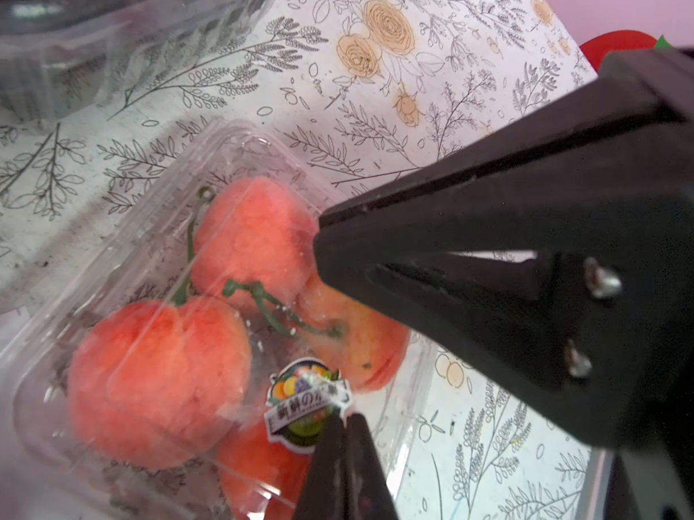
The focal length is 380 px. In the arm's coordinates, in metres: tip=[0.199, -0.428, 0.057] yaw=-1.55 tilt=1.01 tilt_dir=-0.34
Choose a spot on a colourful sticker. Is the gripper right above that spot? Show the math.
Colourful sticker: pixel (307, 404)
Going straight down, the gripper lands at: (286, 421)
Error right in the image ≈ -0.012 m (as if seen from straight overhead; perspective puts the point's pixel right of the landing spot)
Error up in the image ≈ 0.004 m
Image right, in the arm's axes = (cos(yaw), sin(yaw)) = (cos(-1.55), sin(-1.55)) = (0.021, -1.000)
Image up, in the arm's axes = (-sin(yaw), cos(yaw)) = (1.000, 0.021)
Move = error right * image right + error up * image up = -0.012 * (0.021, -1.000) + 0.004 * (1.000, 0.021) = (0.004, 0.012) m
New position = tip + move = (0.199, -0.428) + (0.004, 0.012) = (0.203, -0.416) m
Distance to move = sqrt(0.004^2 + 0.012^2) = 0.013 m
Lined up (within 0.02 m)? 0.013 < 0.02, so yes
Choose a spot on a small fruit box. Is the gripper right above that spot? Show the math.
Small fruit box: pixel (195, 330)
Going straight down, the gripper lands at: (286, 421)
Error right in the image ≈ -0.039 m
Error up in the image ≈ 0.021 m
Image right, in the arm's axes = (cos(yaw), sin(yaw)) = (cos(-1.55), sin(-1.55)) = (0.021, -1.000)
Image up, in the arm's axes = (-sin(yaw), cos(yaw)) = (1.000, 0.021)
Move = error right * image right + error up * image up = -0.039 * (0.021, -1.000) + 0.021 * (1.000, 0.021) = (0.020, 0.039) m
New position = tip + move = (0.199, -0.428) + (0.020, 0.039) = (0.219, -0.389) m
Distance to move = sqrt(0.020^2 + 0.039^2) = 0.044 m
Lined up (within 0.02 m)? 0.044 >= 0.02, so no
